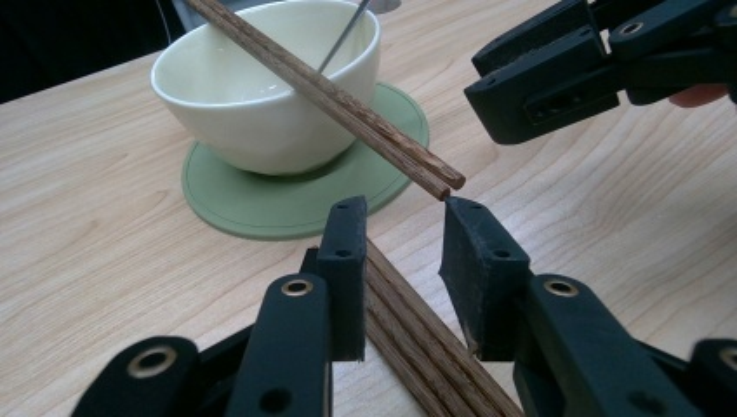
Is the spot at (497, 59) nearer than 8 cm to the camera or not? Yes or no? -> no
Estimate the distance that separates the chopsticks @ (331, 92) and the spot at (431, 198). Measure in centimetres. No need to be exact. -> Looks like 9 cm.
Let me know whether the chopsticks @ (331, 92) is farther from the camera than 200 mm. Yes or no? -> no
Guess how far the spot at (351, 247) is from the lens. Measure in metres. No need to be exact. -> I'd estimate 0.08 m.
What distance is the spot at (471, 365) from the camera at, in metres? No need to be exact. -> Depth: 0.14 m.
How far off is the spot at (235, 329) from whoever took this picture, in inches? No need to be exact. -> Depth: 7 in.
